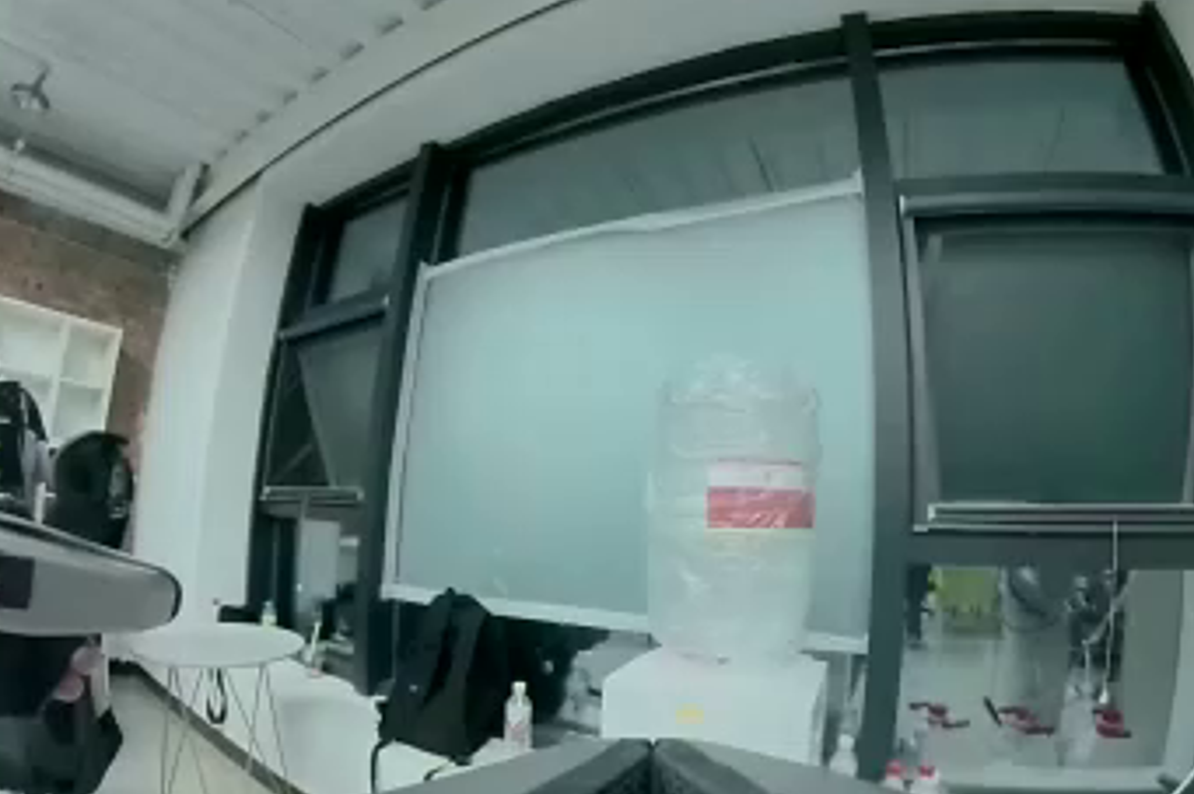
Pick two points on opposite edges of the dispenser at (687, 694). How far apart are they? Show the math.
Real span: about 31.2 cm
Edge pixels: (603, 684), (826, 712)
Span in the image = sqrt((826 - 603)^2 + (712 - 684)^2) = 225 px
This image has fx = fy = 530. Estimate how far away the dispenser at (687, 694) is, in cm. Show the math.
Distance from the camera = focal length * real span / span in the image = 530 * 31.2 / 225 = 73.5 cm
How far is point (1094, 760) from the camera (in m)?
1.186
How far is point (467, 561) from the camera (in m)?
1.692
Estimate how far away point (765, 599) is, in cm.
72.0
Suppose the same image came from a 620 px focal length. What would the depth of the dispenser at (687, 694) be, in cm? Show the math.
Distance from the camera = focal length * real span / span in the image = 620 * 31.2 / 225 = 86.0 cm
